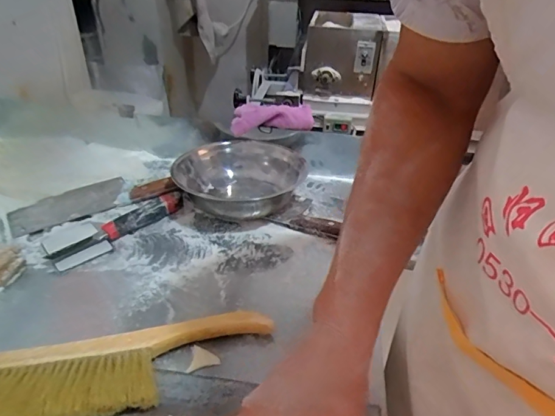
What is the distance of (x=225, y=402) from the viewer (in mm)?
400

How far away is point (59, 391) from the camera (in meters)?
0.383

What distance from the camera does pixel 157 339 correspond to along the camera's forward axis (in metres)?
0.451

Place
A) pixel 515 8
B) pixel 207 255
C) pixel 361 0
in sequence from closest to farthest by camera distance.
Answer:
1. pixel 515 8
2. pixel 207 255
3. pixel 361 0

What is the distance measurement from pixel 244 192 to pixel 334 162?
21.5cm

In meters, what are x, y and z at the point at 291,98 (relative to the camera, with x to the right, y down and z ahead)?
(0.056, -0.443, 1.650)

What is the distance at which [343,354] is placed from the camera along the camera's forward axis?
29.2 cm

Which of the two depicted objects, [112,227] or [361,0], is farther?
[361,0]

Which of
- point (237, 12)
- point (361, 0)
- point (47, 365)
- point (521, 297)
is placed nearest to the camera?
point (521, 297)

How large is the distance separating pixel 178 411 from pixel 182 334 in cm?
8.6

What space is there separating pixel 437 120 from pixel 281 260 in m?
0.326

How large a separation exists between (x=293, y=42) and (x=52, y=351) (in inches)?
73.08

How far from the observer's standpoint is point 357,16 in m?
1.670

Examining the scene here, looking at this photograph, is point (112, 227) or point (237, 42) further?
point (237, 42)

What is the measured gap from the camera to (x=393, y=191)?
1.120ft

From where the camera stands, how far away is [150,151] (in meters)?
0.864

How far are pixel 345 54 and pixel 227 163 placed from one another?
0.951m

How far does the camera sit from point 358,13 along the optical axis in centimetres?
167.9

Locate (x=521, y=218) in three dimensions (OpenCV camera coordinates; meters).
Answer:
(0.157, 0.006, 0.261)

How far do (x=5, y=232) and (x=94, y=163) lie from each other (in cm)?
21.5

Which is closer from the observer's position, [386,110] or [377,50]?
[386,110]

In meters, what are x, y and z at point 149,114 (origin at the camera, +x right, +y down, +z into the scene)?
(-0.268, -0.197, 0.851)

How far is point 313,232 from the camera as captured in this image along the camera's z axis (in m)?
0.652
